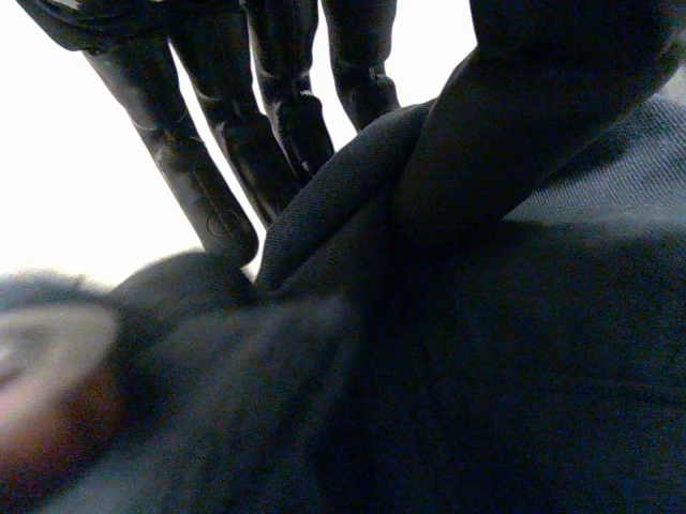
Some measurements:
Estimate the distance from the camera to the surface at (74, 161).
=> ~57.3 centimeters
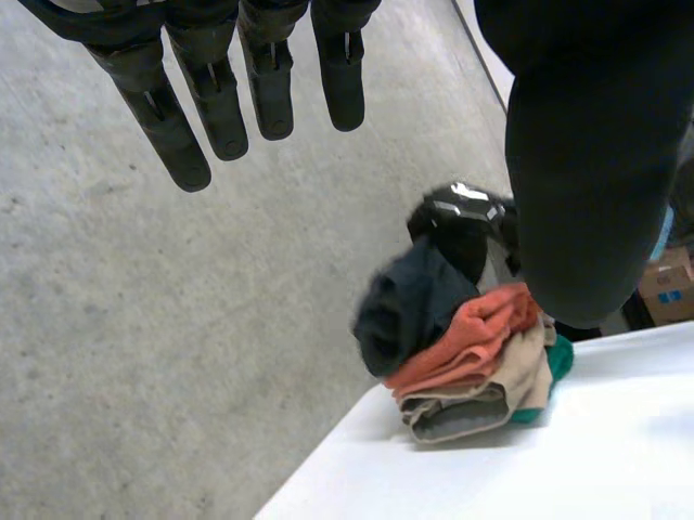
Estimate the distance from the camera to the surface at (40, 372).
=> ~53.2 centimeters
